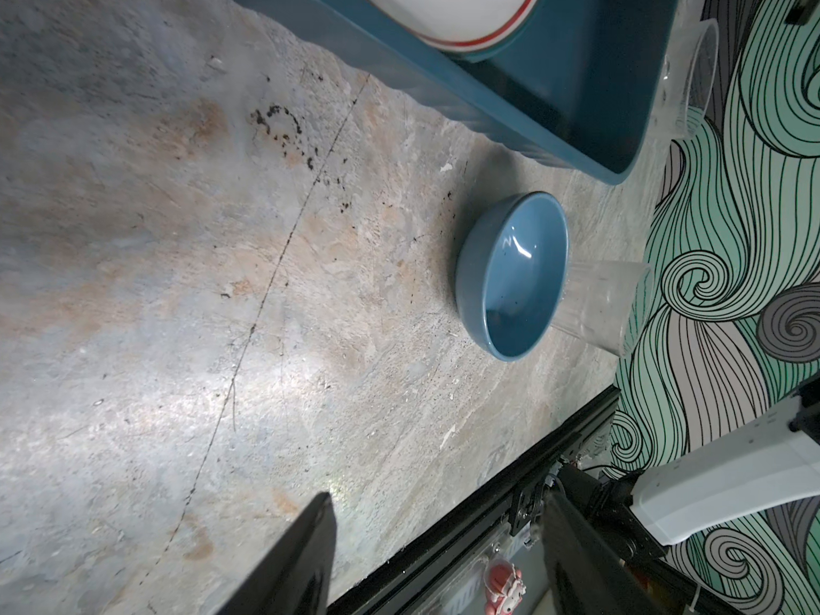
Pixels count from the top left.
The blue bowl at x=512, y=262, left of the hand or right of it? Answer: Right
